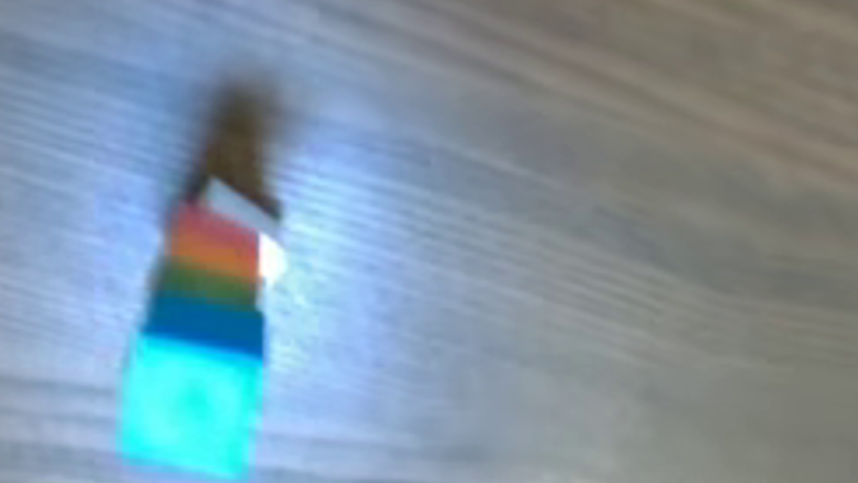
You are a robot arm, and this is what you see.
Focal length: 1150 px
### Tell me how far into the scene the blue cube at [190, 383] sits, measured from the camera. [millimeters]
230 mm

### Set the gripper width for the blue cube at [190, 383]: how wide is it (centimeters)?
2.7 cm

